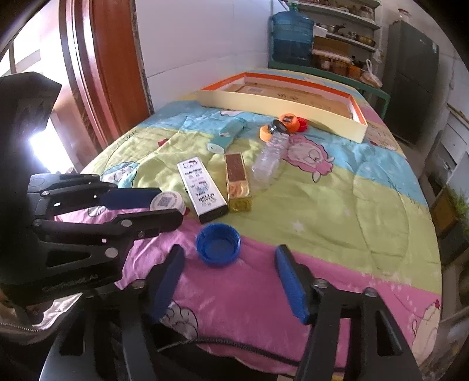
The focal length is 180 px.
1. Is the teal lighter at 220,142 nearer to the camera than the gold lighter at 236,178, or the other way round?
Going with the gold lighter.
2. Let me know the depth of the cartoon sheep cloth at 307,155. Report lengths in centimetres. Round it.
Maybe 20 cm.
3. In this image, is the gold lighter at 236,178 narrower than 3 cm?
yes
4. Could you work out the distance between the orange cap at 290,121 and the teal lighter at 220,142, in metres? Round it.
Approximately 0.10 m.
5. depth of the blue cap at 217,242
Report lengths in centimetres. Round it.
It's 13 cm away.
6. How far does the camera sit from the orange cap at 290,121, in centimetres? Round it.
22 cm from the camera.
